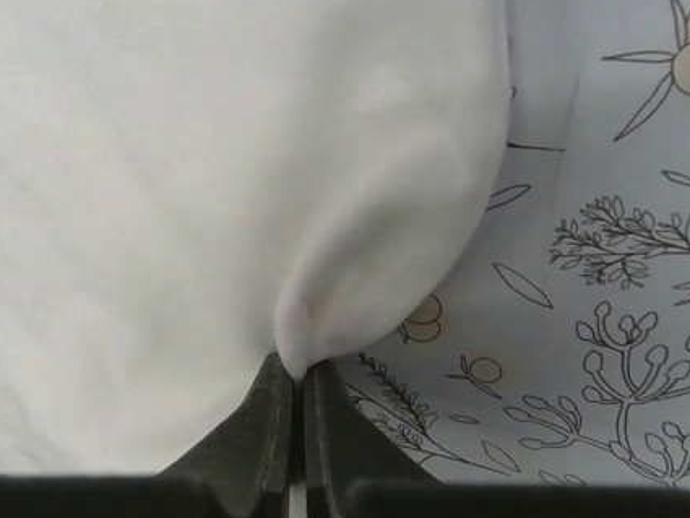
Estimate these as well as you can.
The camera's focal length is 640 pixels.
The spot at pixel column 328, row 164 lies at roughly 118 mm from the camera.
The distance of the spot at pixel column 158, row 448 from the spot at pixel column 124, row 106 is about 99 mm.
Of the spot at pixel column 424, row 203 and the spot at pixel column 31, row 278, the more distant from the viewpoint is the spot at pixel column 31, row 278.
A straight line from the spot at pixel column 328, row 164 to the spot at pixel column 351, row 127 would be 8 mm long.
